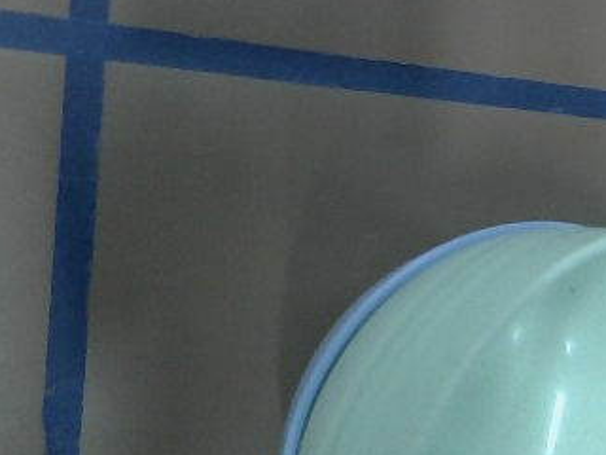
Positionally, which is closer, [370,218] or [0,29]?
[0,29]

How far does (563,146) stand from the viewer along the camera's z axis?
281 mm

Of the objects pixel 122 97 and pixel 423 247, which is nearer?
pixel 122 97

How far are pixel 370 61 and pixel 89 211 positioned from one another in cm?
9.2

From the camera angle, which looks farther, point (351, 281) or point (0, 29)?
point (351, 281)

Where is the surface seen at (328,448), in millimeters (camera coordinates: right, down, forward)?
(6, 49, 196)

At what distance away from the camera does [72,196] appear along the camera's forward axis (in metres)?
0.246

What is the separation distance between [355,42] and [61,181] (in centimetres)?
9.2

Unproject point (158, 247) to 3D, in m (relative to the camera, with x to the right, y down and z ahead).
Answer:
(-0.040, 0.006, 0.252)

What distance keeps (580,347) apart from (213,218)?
11.7 centimetres

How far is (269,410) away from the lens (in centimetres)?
26.0

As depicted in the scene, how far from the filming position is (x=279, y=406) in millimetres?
260

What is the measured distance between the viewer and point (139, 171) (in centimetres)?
25.1

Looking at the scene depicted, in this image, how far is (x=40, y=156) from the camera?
24.5 centimetres

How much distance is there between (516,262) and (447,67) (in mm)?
91

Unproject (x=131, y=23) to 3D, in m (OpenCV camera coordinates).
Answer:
(-0.046, -0.056, 0.249)

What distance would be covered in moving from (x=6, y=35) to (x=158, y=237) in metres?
0.066

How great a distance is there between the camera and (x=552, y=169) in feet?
0.921

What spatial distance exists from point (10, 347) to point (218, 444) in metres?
0.062

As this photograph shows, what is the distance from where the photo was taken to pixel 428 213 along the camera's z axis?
27.0 centimetres

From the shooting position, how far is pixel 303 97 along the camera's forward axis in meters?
0.261
